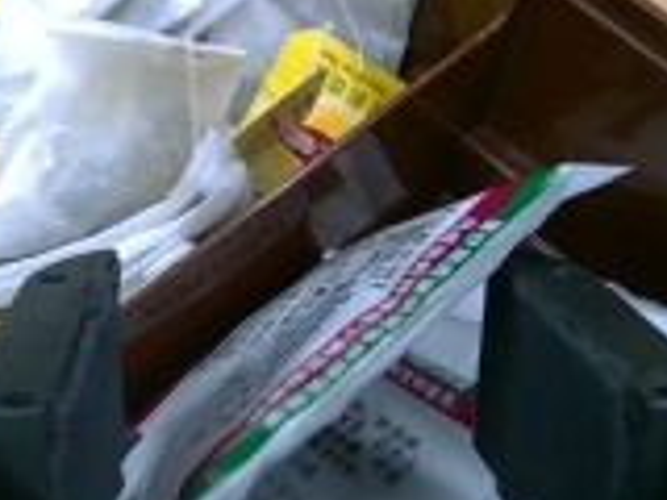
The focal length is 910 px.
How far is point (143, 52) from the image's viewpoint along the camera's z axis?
137 mm

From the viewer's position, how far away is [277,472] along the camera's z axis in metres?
0.128

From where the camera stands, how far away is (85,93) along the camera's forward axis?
0.136 m

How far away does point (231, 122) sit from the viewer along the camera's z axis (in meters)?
0.155

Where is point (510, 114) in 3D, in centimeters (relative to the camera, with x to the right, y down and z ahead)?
(3.1, -2.4, 16.5)

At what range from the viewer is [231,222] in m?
0.125

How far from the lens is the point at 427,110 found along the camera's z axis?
0.479 ft

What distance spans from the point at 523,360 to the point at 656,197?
0.077 metres

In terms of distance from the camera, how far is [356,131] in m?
0.133

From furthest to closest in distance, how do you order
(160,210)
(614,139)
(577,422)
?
(614,139)
(160,210)
(577,422)

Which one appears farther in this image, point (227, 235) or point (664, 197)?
point (664, 197)

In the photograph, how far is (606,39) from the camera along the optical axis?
0.141 meters

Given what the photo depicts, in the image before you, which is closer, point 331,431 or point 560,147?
point 331,431

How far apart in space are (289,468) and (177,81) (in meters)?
0.061

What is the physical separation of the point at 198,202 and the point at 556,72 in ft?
0.211

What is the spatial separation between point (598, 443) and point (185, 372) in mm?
73

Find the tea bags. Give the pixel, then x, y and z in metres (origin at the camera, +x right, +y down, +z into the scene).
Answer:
(35,110), at (-0.045, -0.021, 0.133)

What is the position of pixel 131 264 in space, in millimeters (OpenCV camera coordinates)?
(-28, 2, 122)

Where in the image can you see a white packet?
[348,318]
